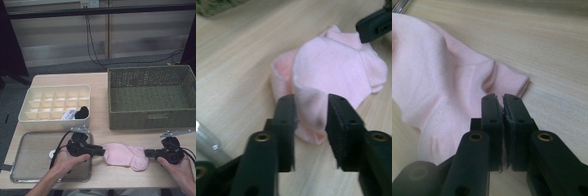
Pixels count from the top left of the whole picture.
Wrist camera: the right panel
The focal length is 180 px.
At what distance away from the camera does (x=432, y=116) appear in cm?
11.8

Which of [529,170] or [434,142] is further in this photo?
[434,142]

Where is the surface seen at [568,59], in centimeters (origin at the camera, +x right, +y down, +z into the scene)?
(5.4, -2.6, 12.2)

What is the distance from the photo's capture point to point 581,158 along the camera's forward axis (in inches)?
3.94

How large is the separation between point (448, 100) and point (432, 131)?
0.072 ft

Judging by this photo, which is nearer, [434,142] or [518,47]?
[434,142]

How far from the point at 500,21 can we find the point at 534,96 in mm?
80

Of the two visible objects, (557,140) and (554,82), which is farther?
(554,82)

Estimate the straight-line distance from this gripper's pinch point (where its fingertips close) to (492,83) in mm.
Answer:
19

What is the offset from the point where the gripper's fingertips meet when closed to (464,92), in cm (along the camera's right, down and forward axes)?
(-2.2, -1.0, 0.9)

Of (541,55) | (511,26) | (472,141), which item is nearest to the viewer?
(472,141)

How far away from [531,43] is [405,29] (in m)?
0.116

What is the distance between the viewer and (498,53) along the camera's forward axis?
0.147 meters

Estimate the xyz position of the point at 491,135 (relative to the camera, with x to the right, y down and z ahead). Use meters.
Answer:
(0.000, 0.015, 0.073)

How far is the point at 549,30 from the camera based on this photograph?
137mm

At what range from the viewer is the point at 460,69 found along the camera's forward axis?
0.461 ft

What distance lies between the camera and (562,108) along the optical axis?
0.371 feet

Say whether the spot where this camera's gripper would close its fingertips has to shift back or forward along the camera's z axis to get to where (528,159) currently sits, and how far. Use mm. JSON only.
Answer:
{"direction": "back", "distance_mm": 38}

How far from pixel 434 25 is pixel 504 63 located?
3.96 inches

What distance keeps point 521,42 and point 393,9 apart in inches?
7.83

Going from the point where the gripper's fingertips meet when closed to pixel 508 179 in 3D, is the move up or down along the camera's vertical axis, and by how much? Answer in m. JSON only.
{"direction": "down", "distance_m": 0.044}

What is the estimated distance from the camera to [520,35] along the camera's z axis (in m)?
0.145

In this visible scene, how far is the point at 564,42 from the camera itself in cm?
12.8

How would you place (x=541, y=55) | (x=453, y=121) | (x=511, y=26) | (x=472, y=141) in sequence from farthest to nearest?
(x=511, y=26) > (x=541, y=55) > (x=453, y=121) > (x=472, y=141)

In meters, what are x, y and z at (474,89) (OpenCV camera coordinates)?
(-0.011, -0.006, 0.119)

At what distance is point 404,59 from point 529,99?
4.65 inches

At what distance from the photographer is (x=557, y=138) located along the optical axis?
0.067 meters
